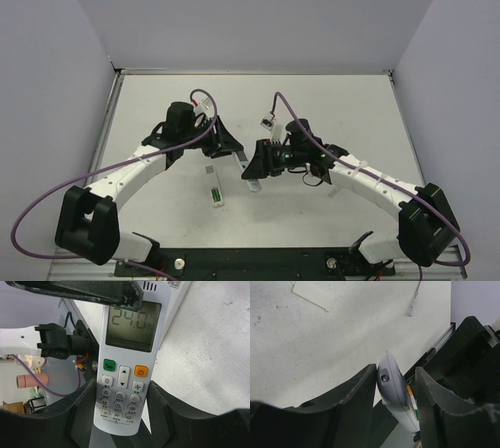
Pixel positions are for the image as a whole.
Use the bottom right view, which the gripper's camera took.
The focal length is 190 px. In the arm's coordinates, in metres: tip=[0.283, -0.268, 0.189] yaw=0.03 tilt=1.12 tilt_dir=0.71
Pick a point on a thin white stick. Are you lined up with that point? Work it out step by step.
Thin white stick: pixel (414, 296)
Where the gripper would land if lowered straight down: (284, 340)
Offset right in the image ≈ 0.331 m
Offset up in the image ≈ 0.051 m
Image right, in the arm's axes = (cos(yaw), sin(yaw)) = (cos(0.03), sin(0.03)) = (1.000, 0.030)
Image up, in the arm's axes = (-sin(yaw), cos(yaw)) = (-0.030, 1.000)
Move = offset right × image right + offset up × image up = 0.331 × (1.000, 0.030) + 0.051 × (-0.030, 1.000) = (0.329, 0.061) m
Target = tip + move = (0.283, -0.268) + (0.329, 0.061) = (0.612, -0.207) m
Distance to move = √(0.329² + 0.061²) = 0.335 m
Lined up (within 0.02 m)? 0.335 ≥ 0.02, so no
